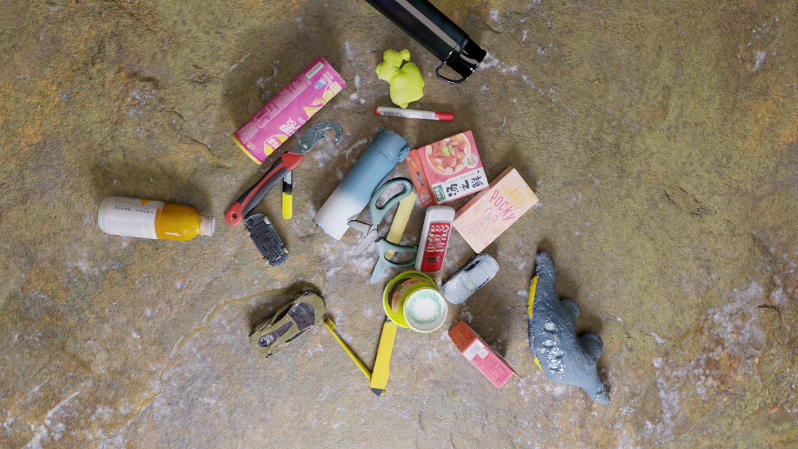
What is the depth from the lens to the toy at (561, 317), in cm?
112.1
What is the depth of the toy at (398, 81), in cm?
103.7
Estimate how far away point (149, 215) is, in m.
0.973
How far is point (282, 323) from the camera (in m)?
1.053
